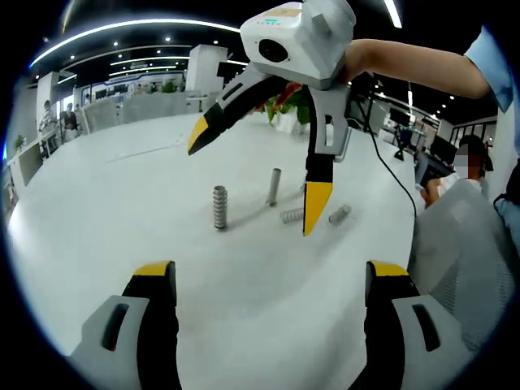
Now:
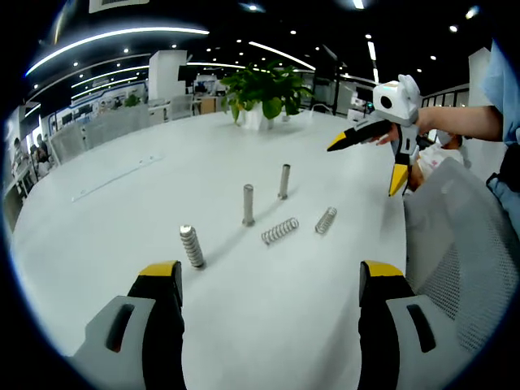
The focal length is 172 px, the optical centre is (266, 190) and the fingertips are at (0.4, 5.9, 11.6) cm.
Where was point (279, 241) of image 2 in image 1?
[296, 222]
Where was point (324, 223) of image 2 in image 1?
[338, 216]
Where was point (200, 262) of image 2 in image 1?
[223, 224]
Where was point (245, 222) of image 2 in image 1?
[268, 202]
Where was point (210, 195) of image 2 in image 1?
[239, 176]
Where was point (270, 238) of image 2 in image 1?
[288, 218]
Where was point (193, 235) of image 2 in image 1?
[225, 195]
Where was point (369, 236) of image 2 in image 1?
[377, 236]
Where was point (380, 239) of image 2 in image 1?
[387, 240]
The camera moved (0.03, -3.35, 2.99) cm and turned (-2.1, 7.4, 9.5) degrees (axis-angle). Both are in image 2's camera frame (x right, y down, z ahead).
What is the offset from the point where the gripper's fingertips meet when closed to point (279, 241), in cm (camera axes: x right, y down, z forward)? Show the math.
Same point in image 1: (296, 222)
Lens distortion: small
With the camera's turn undone = (296, 222) rotated by (2.1, -7.4, -9.5) degrees = (278, 212)
Shift in y = 212 - 241 = -29 px
Pixels from centre = 212 - 190 = 22 px
Depth = (focal length * move down - pixels from centre * move ahead) / shift = (172 * (-3.35) - 22 * 2.99) / (-29) = (-576.2 - 65.78) / (-29) = -641.98 / (-29) = 22.1 cm
Right of the camera ~ 1.7 cm
Down from the camera ~ 6.8 cm
Offset = (right, down, depth) - fingertips = (1.7, 6.8, 22.1) - (0.4, 5.9, 11.6) = (1.3, 0.9, 10.5) cm
Would the fingertips close on that exact spot? no
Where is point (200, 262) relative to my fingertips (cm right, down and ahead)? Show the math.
Same point in image 1: (223, 224)
Lens distortion: too large to triangulate
Depth by eye ~ 16.4 cm
Right of the camera ~ -7.2 cm
Down from the camera ~ 7.7 cm
Offset = (right, down, depth) - fingertips = (-7.2, 7.7, 16.4) - (0.4, 5.9, 11.6) = (-7.6, 1.8, 4.8) cm
Would the fingertips close on that exact spot? no
